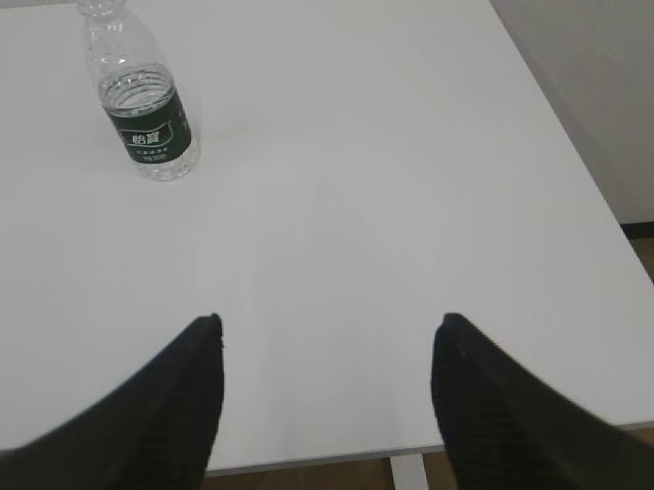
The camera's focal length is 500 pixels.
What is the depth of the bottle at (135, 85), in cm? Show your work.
Real span ≈ 5.7 cm
Opposite edges: (101, 100), (169, 71)
Span in the image = √((169 − 101)² + (100 − 71)²) = 74 px
Depth = focal length × real span ÷ span in the image = 500 × 5.7 ÷ 74 = 38.5 cm
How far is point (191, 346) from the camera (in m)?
0.099
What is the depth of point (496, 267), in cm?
39.3
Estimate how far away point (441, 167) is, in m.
0.460
